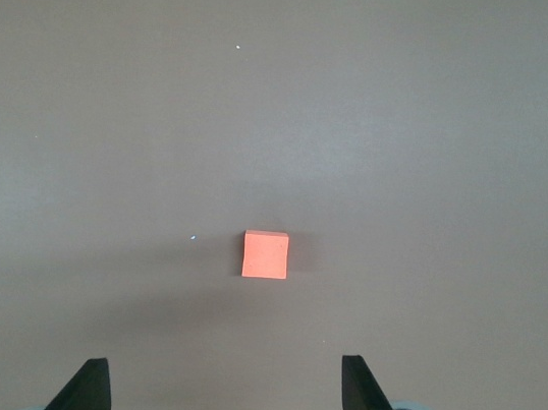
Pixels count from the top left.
[request] I need to know whether the orange block is less than 200 millimetres from the hand's fingertips.
a) Yes b) No
[reply] b
